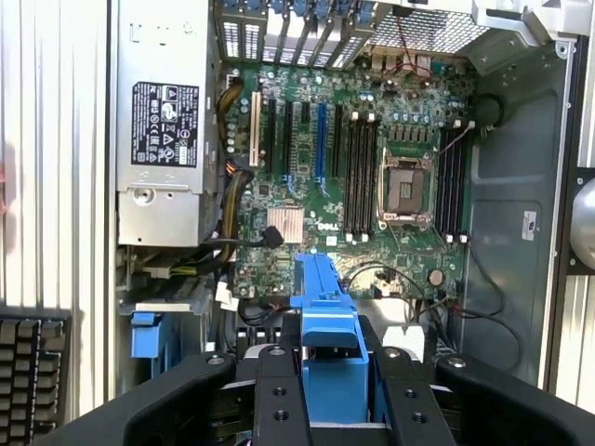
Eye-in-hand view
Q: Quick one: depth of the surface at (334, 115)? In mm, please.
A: Roughly 458 mm.
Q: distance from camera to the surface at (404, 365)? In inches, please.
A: Roughly 3.9 in.
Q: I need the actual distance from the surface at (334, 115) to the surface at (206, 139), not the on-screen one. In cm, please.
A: Roughly 20.3 cm.
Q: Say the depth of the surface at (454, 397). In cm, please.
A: Roughly 9.7 cm.
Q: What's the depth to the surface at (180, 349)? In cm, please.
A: Roughly 42.8 cm.
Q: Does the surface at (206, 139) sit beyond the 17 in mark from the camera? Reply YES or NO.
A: NO.
